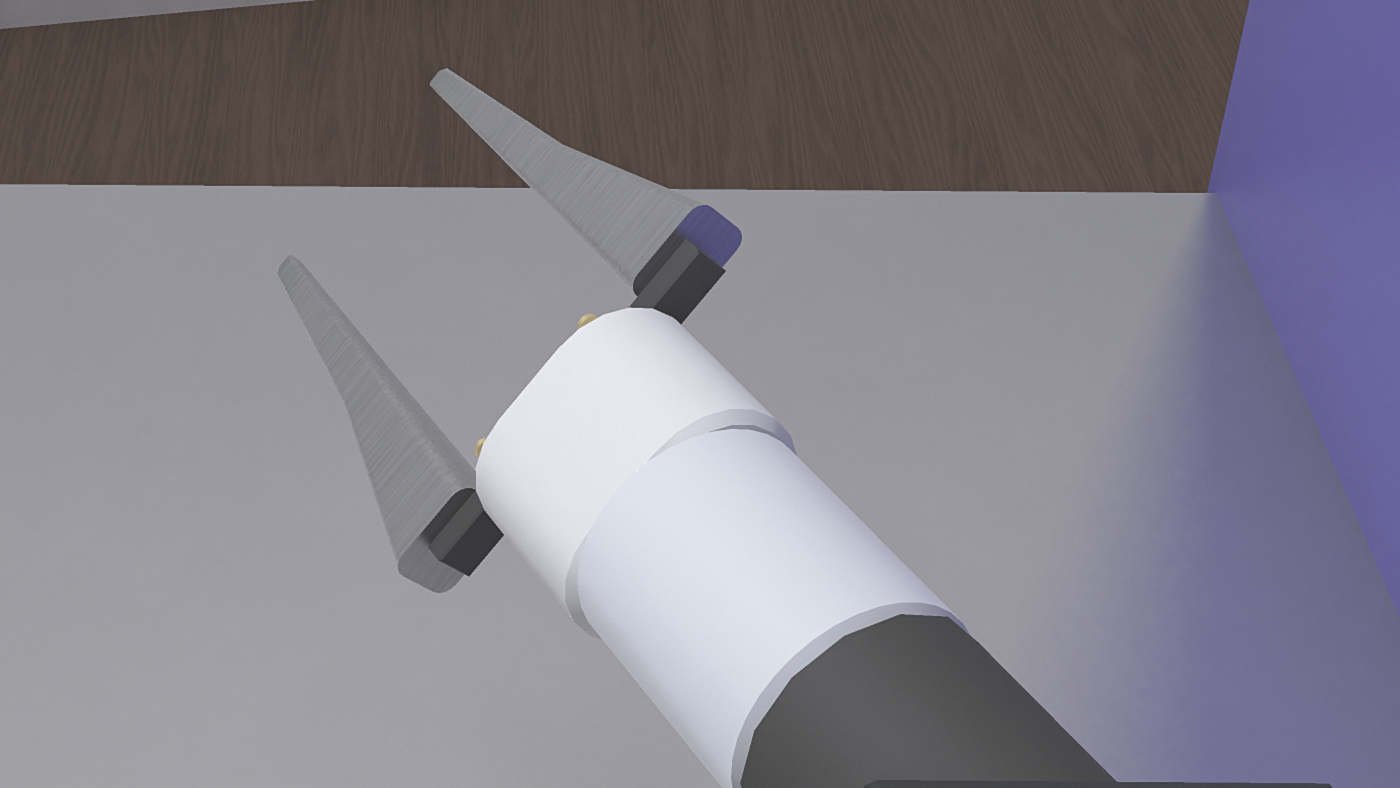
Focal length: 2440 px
1. I need to know if pixel (352, 303) is closer than 210 cm to the camera.
yep
2. When you look at this picture and think about how far things are from the camera, which would you say is nearer, pixel (591, 289) or pixel (549, 554)? Tell me briefly.
It's pixel (549, 554).
3. How far back from the lens is pixel (214, 519)? I need it in cm. A rough figure will do. Tell me briefly.
It's 88 cm away.
4. Depth of pixel (1107, 416) minus depth of pixel (619, 675)? I need it in cm. A rough figure will do. Tell me briefly.
by 13 cm
5. What is the depth value of pixel (235, 768)? I need it in cm. A rough figure will do. Tell me briefly.
I'd say 78 cm.
6. If I drew a straight line from pixel (235, 768) to pixel (591, 289), how long would it be? I need it in cm. A rough figure will do. Tell me briefly.
It comes to 29 cm.
7. Can you measure pixel (352, 303) to pixel (619, 675)? I need it in cm. A rough figure will do. Tell me briefly.
My estimate is 23 cm.
